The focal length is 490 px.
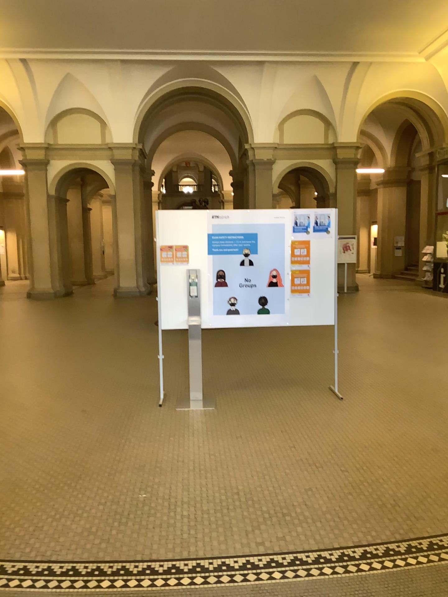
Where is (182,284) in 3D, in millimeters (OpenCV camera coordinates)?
(-412, -75, 4961)

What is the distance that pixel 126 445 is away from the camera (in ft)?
12.7

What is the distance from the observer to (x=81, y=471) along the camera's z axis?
11.3ft

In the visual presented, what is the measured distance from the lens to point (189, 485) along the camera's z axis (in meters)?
3.22

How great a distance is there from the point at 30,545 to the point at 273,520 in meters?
1.31

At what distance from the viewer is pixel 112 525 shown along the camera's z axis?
2775 millimetres

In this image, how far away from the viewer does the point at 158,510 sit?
9.56 ft

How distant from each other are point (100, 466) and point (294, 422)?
1.68m

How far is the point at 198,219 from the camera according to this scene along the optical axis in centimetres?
495

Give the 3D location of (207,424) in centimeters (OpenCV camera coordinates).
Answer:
(-13, 115, 430)

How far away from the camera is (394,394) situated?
4777mm

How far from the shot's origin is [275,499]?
9.94ft

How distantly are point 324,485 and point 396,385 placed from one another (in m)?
2.11

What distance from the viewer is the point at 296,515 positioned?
2848mm

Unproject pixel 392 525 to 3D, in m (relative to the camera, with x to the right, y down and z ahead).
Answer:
(0.94, 1.29, 2.74)

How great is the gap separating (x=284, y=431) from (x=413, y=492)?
48.2 inches
